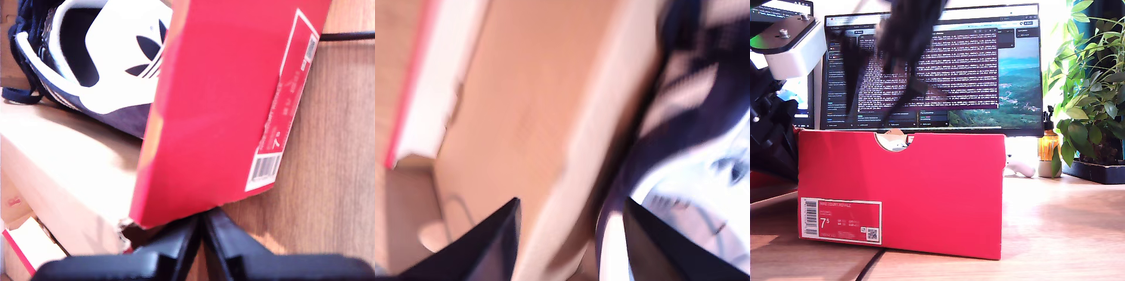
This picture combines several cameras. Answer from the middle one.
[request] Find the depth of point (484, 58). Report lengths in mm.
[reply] About 286 millimetres
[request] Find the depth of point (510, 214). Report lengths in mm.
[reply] About 114 millimetres
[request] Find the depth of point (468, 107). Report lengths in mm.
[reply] About 302 millimetres
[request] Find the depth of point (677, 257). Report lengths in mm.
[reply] About 87 millimetres
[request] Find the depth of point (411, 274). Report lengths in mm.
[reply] About 79 millimetres
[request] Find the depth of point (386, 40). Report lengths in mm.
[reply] About 401 millimetres
